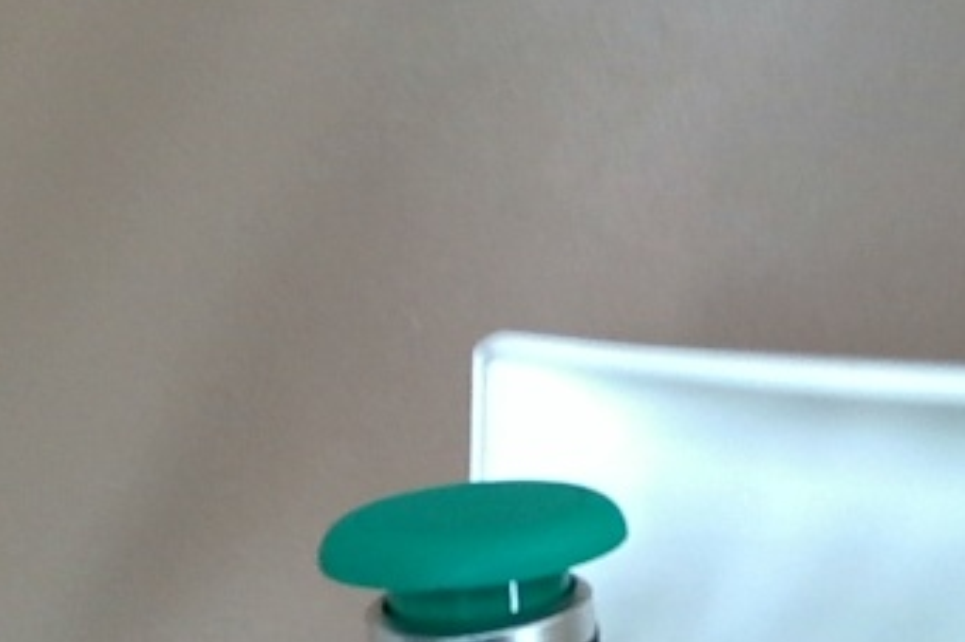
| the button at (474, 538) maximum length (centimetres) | 3.5 |
